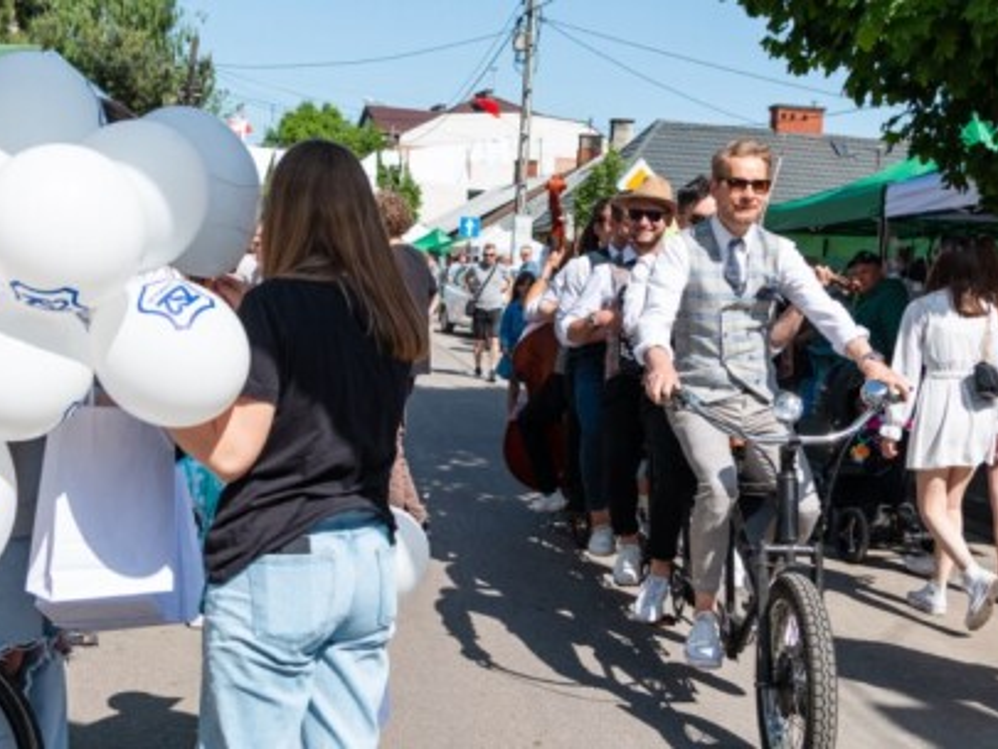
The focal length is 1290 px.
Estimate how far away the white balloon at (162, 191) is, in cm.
260.5
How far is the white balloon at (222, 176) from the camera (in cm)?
285.0
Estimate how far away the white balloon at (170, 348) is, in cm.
238.3
